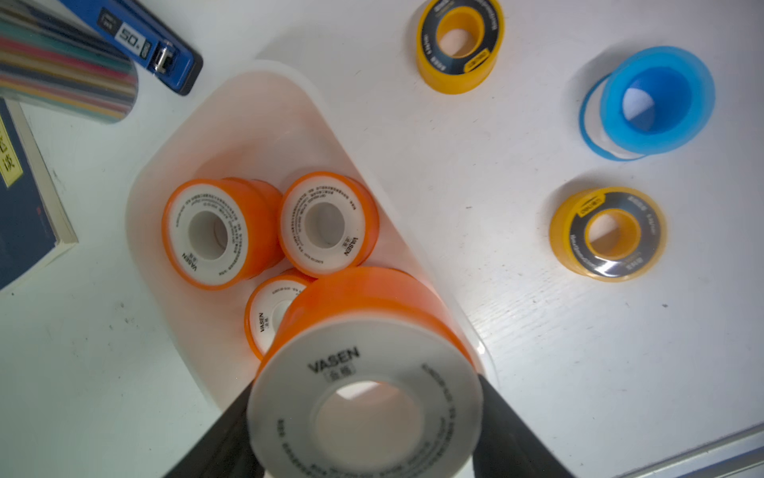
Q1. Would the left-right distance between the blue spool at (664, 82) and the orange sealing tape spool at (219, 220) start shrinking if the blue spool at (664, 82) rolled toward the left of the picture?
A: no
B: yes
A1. B

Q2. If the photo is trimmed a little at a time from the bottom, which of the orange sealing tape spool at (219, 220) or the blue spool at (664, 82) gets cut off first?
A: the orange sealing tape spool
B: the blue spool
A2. A

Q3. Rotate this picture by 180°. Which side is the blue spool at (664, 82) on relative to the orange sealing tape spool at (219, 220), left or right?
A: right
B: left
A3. B

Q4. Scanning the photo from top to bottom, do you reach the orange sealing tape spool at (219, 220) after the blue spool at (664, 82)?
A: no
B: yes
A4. B

